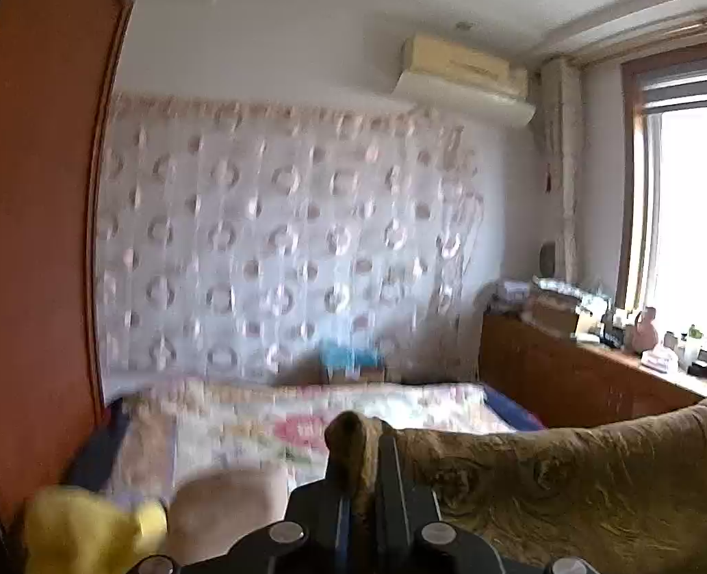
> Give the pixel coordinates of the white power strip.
Can't see any white power strip.
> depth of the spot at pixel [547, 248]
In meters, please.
2.46
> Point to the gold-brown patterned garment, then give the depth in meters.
[614, 505], 0.11 m
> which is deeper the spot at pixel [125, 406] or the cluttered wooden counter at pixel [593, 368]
cluttered wooden counter at pixel [593, 368]
